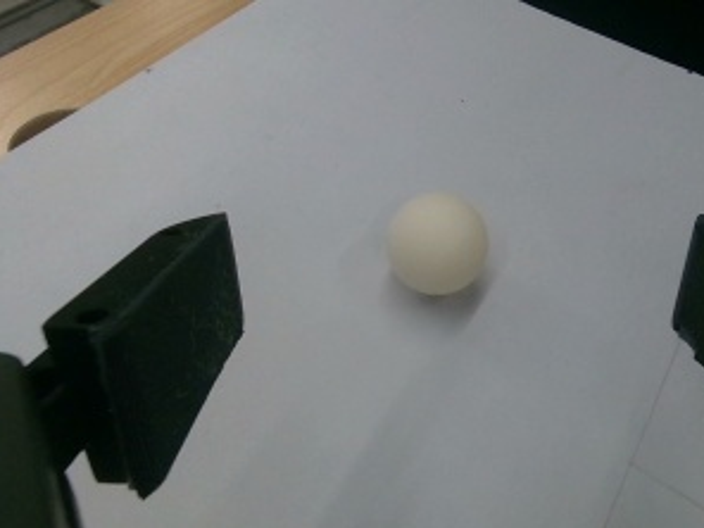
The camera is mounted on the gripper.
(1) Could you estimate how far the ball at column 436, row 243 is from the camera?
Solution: About 186 mm.
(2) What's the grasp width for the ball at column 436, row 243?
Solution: About 38 mm.
